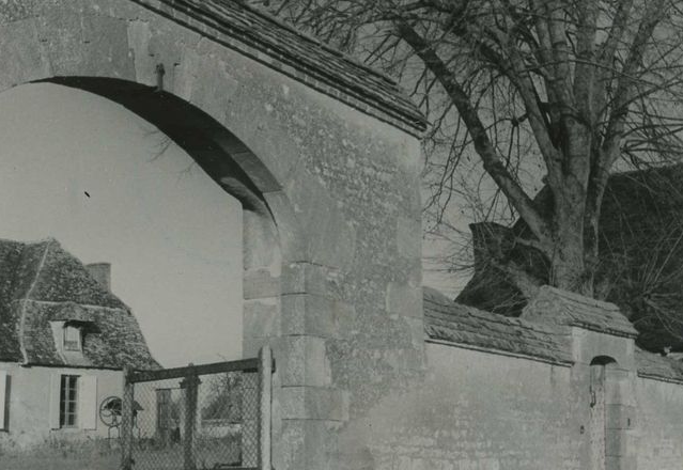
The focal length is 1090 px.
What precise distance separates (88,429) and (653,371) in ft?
57.7

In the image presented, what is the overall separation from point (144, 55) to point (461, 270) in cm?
1076

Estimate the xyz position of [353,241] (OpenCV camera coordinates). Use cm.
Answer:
(10, 6, 924)

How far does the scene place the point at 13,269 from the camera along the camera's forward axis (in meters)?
30.2

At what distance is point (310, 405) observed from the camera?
842 cm

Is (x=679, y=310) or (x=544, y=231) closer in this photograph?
(x=544, y=231)

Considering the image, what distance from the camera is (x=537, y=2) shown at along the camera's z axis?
15007 millimetres

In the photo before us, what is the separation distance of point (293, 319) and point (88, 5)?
2941 millimetres

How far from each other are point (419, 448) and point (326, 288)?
1892 millimetres

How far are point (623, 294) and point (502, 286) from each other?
270 centimetres

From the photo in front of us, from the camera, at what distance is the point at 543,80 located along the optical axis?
1677 centimetres

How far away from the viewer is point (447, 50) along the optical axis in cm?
1557

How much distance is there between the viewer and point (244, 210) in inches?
353

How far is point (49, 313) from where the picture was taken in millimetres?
28902

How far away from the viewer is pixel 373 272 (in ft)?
31.0

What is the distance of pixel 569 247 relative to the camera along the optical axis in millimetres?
15780

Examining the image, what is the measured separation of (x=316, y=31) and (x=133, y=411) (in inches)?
287

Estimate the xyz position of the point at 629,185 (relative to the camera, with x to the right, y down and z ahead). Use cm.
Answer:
(620, -107, 2366)

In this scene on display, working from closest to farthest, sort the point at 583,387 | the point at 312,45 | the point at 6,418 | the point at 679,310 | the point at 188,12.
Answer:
the point at 188,12 < the point at 312,45 < the point at 583,387 < the point at 679,310 < the point at 6,418

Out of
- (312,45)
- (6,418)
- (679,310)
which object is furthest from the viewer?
(6,418)

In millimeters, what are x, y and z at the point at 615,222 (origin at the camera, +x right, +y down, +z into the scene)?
(5787, -261, 23192)

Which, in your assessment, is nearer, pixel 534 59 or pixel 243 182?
pixel 243 182

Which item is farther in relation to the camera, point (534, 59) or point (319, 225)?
point (534, 59)
